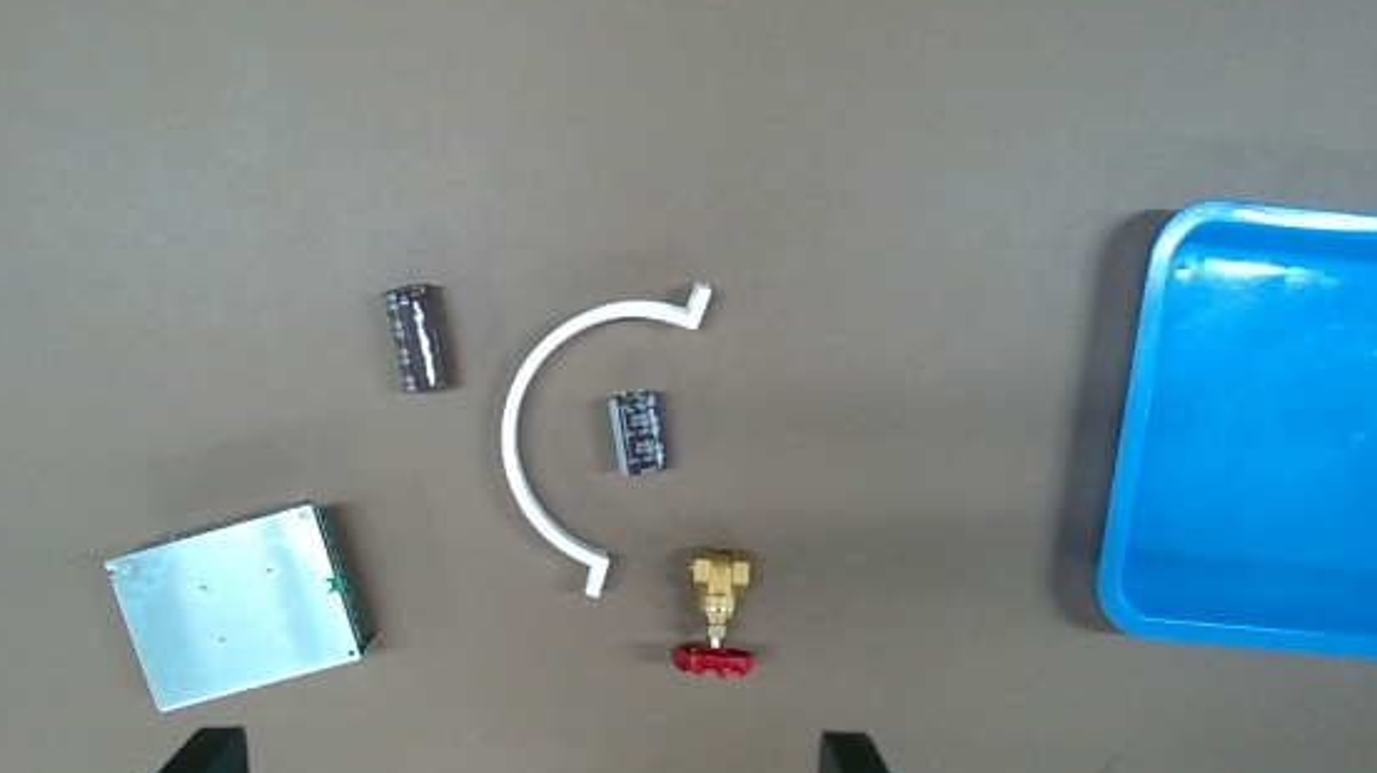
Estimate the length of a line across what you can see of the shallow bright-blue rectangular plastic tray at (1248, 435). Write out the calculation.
True span ~ 26.1 cm
Opposite edges: (1237, 644), (1275, 207)
Apparent span = sqrt((1275 - 1237)**2 + (644 - 207)**2) = 439 px
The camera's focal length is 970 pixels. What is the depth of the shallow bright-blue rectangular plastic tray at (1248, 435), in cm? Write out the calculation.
Distance from the camera = focal length * true span / apparent span = 970 * 26.1 / 439 = 57.7 cm
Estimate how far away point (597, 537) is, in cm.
60.7
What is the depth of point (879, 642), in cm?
61.6
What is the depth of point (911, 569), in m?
0.610
